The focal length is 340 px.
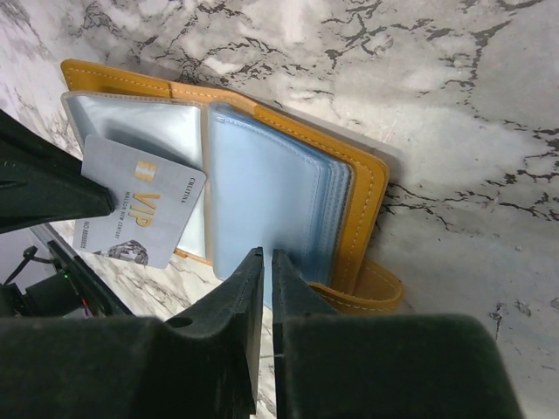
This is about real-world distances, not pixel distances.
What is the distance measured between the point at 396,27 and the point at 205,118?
0.272ft

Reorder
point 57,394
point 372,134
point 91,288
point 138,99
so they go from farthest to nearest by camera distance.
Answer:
1. point 91,288
2. point 138,99
3. point 372,134
4. point 57,394

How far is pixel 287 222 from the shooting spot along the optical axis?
0.438ft

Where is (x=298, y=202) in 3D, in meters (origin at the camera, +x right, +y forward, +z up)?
(0.006, 0.125, 0.003)

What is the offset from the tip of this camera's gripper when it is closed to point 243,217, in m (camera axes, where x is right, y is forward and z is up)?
(-0.012, 0.004, 0.017)

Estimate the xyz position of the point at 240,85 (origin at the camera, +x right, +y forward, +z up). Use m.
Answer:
(-0.017, 0.137, 0.051)

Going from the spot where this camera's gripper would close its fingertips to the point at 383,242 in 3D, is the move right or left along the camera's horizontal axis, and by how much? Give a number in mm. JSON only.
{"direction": "right", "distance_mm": 42}

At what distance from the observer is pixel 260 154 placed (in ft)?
0.425

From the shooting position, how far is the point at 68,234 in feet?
1.533

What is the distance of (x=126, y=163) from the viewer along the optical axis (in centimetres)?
15.8

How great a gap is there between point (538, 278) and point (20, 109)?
47.6cm

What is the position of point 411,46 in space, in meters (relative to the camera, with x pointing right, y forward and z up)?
(0.034, 0.090, 0.044)

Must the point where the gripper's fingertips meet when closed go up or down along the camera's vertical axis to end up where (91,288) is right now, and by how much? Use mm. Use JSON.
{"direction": "down", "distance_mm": 89}

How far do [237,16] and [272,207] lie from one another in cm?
7.2

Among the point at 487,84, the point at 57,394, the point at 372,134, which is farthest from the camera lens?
the point at 372,134

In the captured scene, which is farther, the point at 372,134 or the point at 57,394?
the point at 372,134

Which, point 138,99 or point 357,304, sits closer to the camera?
point 357,304

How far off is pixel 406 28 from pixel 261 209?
0.082 meters

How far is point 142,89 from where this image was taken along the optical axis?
148mm

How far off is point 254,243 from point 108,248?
0.314 feet

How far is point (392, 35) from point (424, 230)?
0.192ft

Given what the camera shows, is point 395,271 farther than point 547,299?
Yes

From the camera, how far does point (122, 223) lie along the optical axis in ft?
0.601

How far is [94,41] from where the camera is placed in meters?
0.203

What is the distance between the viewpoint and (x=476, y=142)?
0.089m

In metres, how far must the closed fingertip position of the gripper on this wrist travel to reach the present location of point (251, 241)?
0.012

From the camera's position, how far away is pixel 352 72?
104mm
